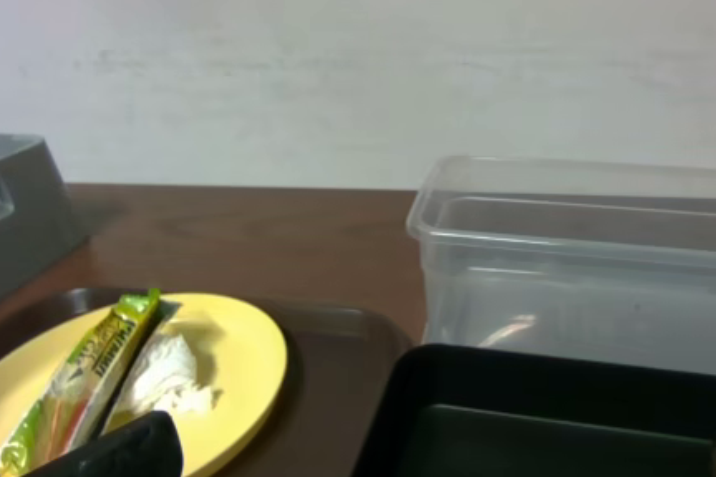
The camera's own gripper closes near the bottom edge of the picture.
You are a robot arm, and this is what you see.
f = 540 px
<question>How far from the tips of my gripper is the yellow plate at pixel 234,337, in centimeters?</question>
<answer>31.0</answer>
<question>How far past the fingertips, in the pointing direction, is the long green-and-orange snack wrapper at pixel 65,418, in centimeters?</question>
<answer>14.9</answer>
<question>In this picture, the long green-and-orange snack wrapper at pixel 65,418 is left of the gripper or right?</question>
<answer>left</answer>
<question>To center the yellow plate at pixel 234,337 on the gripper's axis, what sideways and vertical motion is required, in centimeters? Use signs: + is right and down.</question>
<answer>(-14.2, 12.8)</answer>
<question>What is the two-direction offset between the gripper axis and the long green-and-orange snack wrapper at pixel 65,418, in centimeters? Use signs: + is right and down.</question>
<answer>(-19.7, 11.9)</answer>
